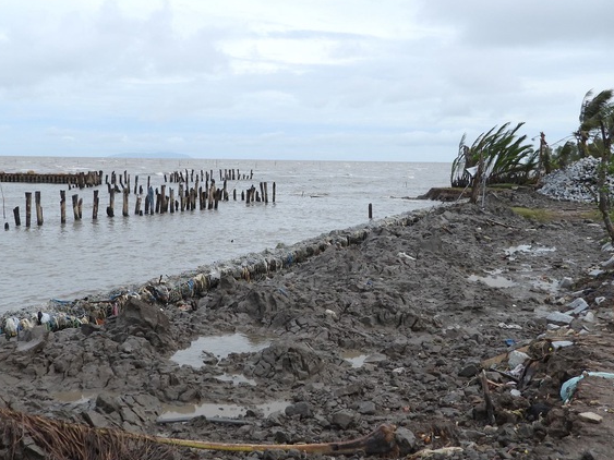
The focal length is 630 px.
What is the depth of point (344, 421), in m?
4.922
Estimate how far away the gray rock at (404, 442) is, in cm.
430.5
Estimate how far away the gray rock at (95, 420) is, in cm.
466.8
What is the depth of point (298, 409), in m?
5.180
